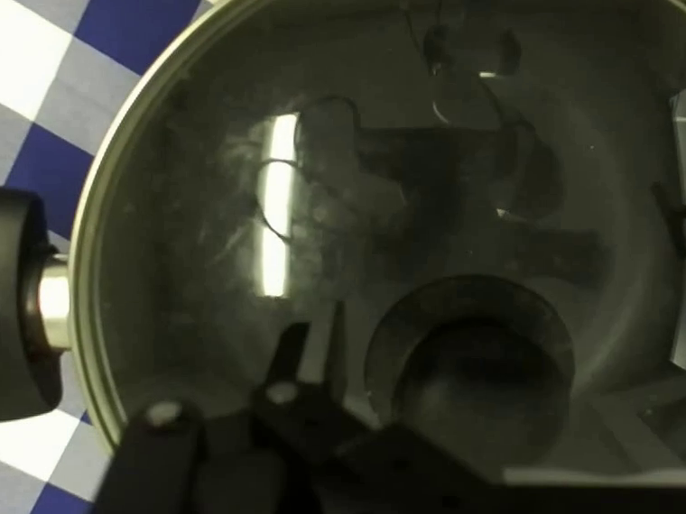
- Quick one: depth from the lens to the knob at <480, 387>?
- about 160 mm
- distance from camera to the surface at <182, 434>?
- about 105 mm
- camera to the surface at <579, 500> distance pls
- about 91 mm
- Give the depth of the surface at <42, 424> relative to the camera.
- about 361 mm
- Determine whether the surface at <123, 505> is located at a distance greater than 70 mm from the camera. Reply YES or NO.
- YES
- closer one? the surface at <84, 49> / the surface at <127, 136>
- the surface at <127, 136>
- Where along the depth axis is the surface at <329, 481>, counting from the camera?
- about 96 mm
